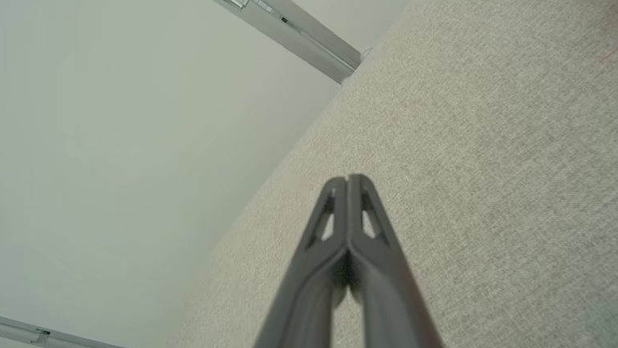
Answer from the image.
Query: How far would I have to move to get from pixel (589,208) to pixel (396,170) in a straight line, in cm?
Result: approx. 12.2 cm
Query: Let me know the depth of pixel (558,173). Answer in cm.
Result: approx. 16.4 cm
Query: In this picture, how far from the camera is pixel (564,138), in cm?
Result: approx. 16.9 cm
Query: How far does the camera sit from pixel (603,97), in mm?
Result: approx. 161 mm
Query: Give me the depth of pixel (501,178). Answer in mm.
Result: approx. 187 mm
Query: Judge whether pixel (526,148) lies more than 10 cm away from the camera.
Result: yes
